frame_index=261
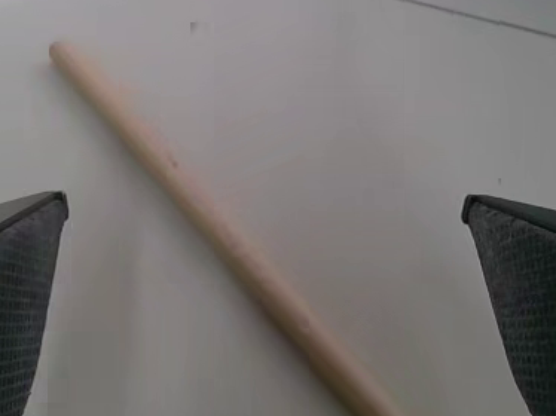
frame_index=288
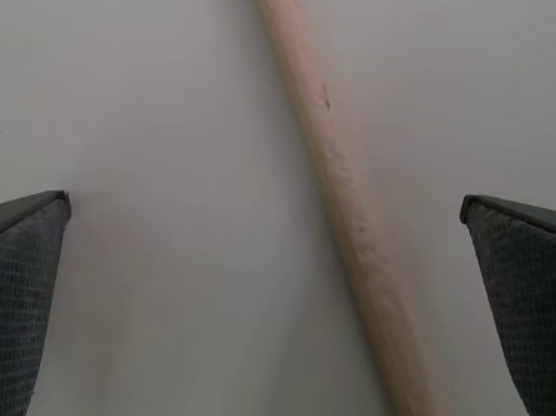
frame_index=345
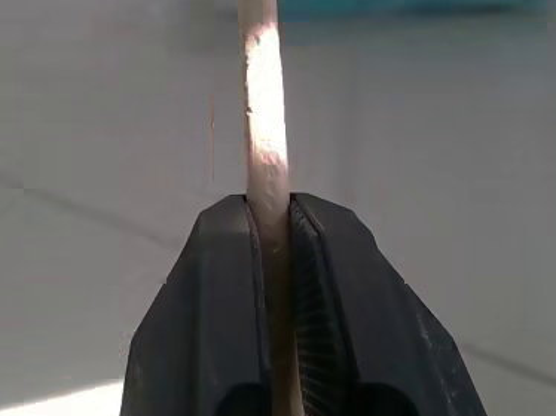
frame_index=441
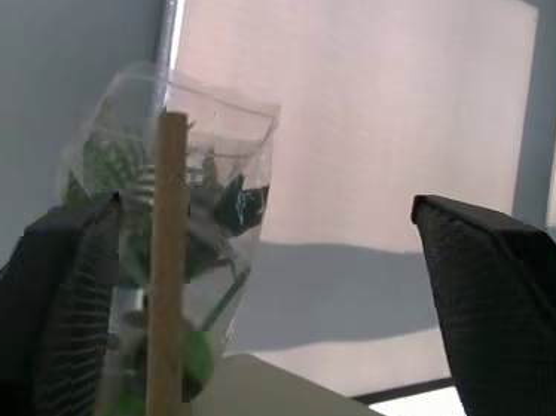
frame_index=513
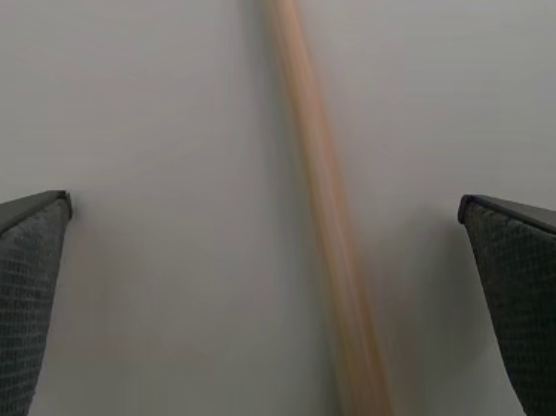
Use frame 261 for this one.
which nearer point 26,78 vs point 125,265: Point 125,265.
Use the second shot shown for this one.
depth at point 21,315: 3 inches.
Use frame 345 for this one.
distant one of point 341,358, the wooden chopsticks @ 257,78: The wooden chopsticks @ 257,78.
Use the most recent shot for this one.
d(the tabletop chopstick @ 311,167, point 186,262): 1 inch.
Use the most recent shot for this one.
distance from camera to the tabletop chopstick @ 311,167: 4 inches.
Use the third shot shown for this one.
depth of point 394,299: 3 inches.
